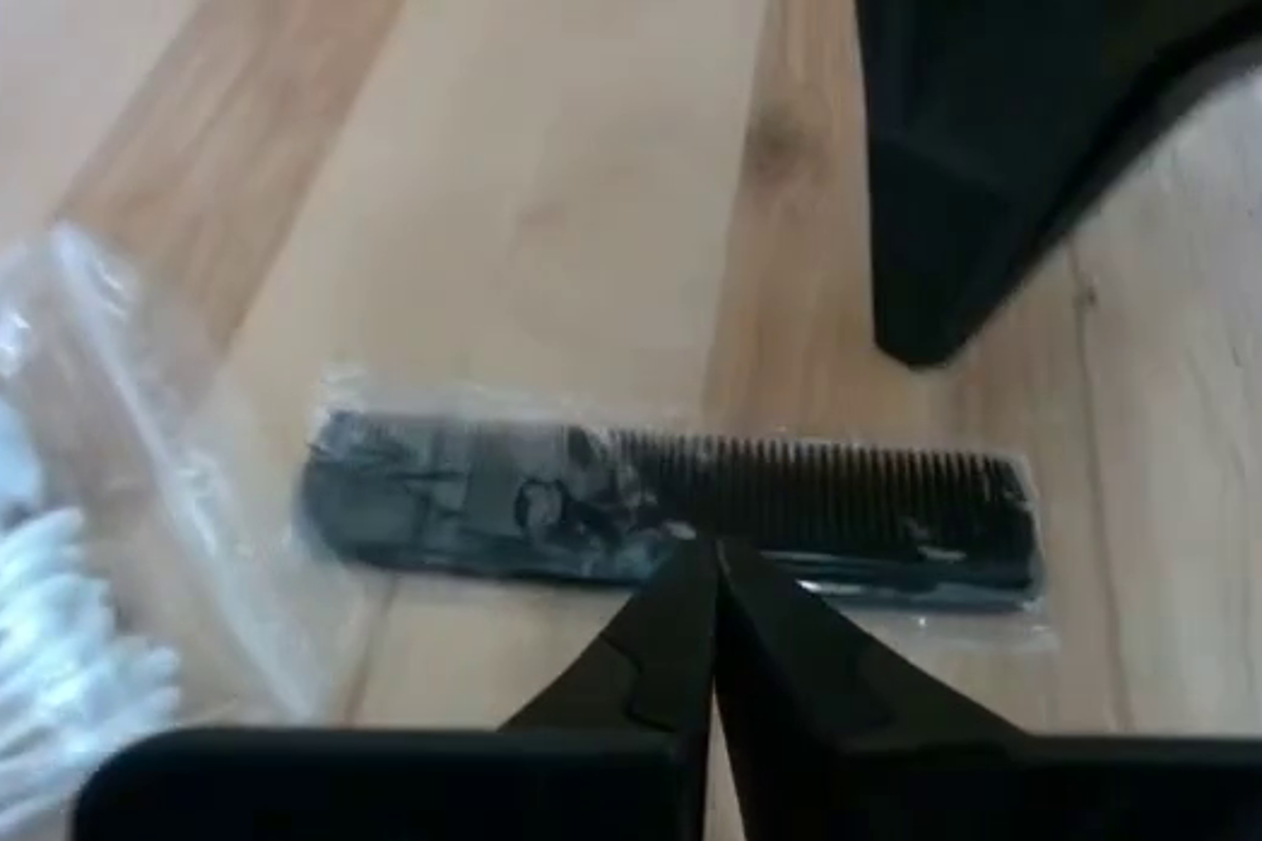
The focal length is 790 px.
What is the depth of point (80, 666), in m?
0.11
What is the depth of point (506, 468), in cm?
13.6
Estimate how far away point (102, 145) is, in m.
0.16
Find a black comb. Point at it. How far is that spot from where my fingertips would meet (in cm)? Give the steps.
Where the fingertips would meet: pixel (714, 569), depth ~ 10.9 cm
Black comb: pixel (545, 502), depth ~ 13.4 cm
Ahead = object depth - fingertip depth = 13.4 - 10.9 = 2.5 cm
Right of the fingertips ~ -2.6 cm
Down from the fingertips ~ -0.7 cm
Distance = sqrt(ahead**2 + right**2 + down**2) = sqrt(2.5**2 + (-2.6)**2 + (-0.7)**2) = 3.7 cm
